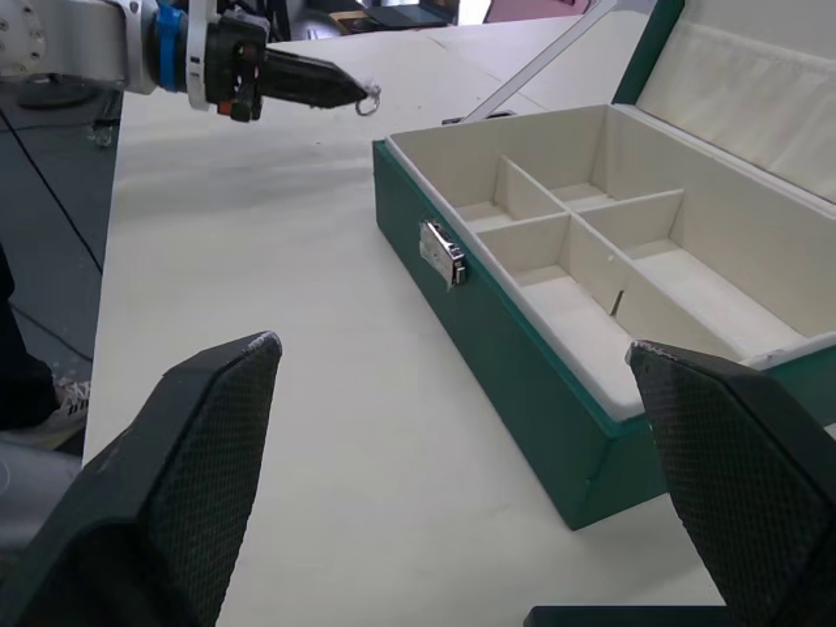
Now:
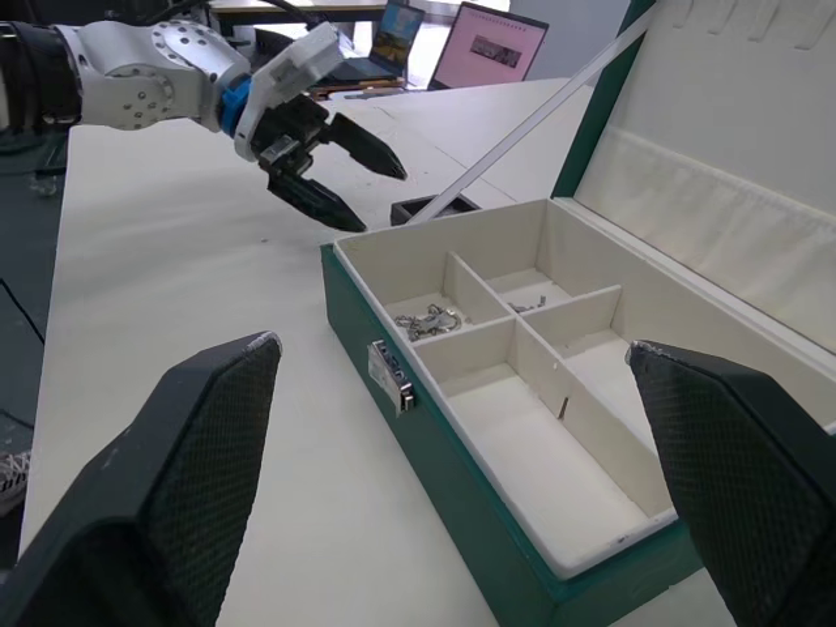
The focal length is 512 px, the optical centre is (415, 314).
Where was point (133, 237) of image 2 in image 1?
[188, 149]
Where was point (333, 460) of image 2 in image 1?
[381, 343]
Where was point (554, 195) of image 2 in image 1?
[614, 102]
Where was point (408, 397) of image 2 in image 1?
[460, 268]
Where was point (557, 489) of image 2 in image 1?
[608, 376]
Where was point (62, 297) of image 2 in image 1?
[121, 198]
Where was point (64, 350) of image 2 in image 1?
[124, 243]
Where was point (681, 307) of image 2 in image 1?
[750, 206]
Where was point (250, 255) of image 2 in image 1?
[300, 166]
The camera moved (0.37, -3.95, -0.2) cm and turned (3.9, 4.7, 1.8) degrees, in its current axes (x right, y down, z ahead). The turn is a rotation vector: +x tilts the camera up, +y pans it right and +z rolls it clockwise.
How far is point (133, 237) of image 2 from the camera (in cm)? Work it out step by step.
Match in image 1: (188, 149)
Lens distortion: small
Without the rotation = (188, 149) rotated by (-3.9, -4.7, -1.8) degrees = (136, 189)
Disparity in y = 189 − 237 = -48 px
Pixels from centre = 189 − 314 = -125 px
Depth = (focal length × move down − pixels from centre × move ahead) ÷ disparity = (512 × (-3.95) − (-125) × (-0.2)) ÷ (-48) = (-2022.4 − 25) ÷ (-48) = -2047.4 ÷ (-48) = 42.7 cm
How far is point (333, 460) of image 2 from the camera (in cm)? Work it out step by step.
Match in image 1: (381, 343)
Lens distortion: small
Without the rotation = (381, 343) rotated by (-3.9, -4.7, -1.8) degrees = (340, 380)
Disparity in y = 380 − 460 = -80 px
Pixels from centre = 380 − 314 = 66 px
Depth = (focal length × move down − pixels from centre × move ahead) ÷ disparity = (512 × (-3.95) − 66 × (-0.2)) ÷ (-80) = (-2022.4 − (-13.2)) ÷ (-80) = -2009.2 ÷ (-80) = 25.1 cm
